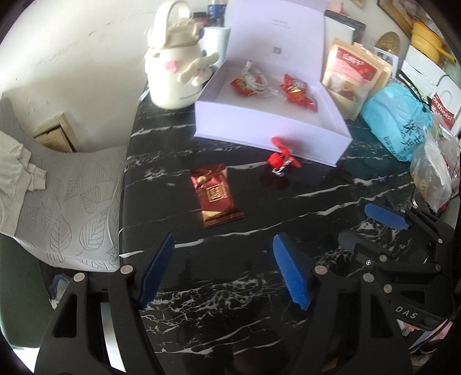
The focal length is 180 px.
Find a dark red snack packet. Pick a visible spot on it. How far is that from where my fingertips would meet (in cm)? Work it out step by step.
Where the fingertips would meet: at (224, 231), depth: about 13.1 cm
Dark red snack packet: at (210, 183), depth: about 19.0 cm
Forward = object depth - fingertip depth = 19.0 - 13.1 = 5.9 cm
Right of the fingertips: about -1.5 cm
Down from the fingertips: about -3.7 cm
Straight-line distance = sqrt(forward^2 + right^2 + down^2) = sqrt(5.9^2 + (-1.5)^2 + (-3.7)^2) = 7.1 cm
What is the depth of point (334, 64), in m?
0.26
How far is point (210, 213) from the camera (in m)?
0.17
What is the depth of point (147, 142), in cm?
23.7
